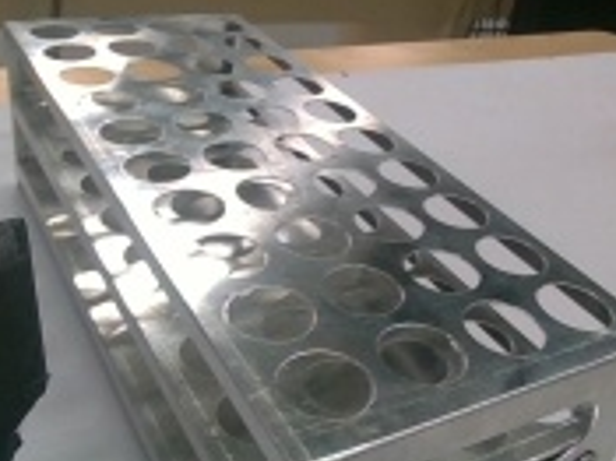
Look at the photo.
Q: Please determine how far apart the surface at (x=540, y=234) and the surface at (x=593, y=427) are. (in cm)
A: Somewhere around 19.0 cm.
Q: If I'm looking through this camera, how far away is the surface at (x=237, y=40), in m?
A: Somewhere near 0.314 m.
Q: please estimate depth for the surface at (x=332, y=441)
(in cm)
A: Around 13.8 cm.
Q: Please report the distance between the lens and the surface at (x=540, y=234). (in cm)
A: I'd say 36.2 cm.
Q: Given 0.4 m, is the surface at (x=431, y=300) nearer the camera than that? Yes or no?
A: yes
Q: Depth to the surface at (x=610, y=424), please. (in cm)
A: Estimated at 18.6 cm.
